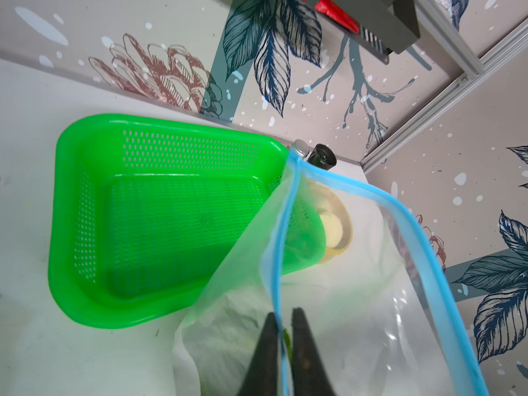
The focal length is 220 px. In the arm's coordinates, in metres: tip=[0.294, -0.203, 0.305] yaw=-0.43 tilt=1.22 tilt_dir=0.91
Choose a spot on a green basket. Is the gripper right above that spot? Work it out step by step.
Green basket: at (162, 190)
Where the gripper would land: (162, 364)
Offset right in the picture ≈ -0.076 m
Offset up in the picture ≈ 0.235 m
Picture right, in the arm's axes = (cos(yaw), sin(yaw)) = (cos(-0.43), sin(-0.43)) = (0.909, -0.417)
Picture up, in the arm's axes = (-sin(yaw), cos(yaw)) = (0.417, 0.909)
Move = offset right × picture right + offset up × picture up = -0.076 × (0.909, -0.417) + 0.235 × (0.417, 0.909) = (0.029, 0.245) m
New position = tip + move = (0.294, -0.203) + (0.029, 0.245) = (0.323, 0.042) m
Length of the move = √(0.029² + 0.245²) = 0.247 m
Lined up (within 0.02 m)? 0.247 ≥ 0.02, so no
